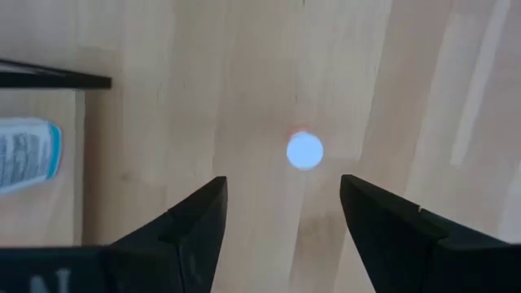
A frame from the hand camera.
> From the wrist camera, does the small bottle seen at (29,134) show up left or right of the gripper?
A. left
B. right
A
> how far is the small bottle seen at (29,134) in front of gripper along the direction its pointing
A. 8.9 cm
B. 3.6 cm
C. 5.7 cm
A
